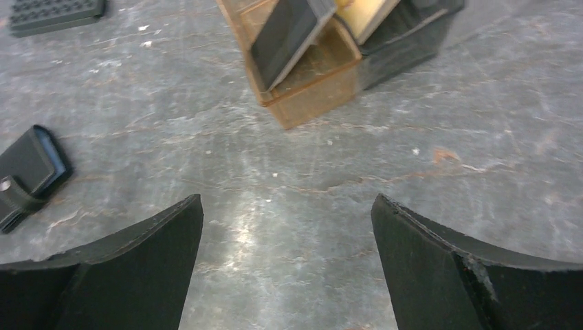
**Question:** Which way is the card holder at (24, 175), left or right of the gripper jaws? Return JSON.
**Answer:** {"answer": "left"}

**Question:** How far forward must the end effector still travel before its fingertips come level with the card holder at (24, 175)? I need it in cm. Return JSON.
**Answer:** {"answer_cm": 11}

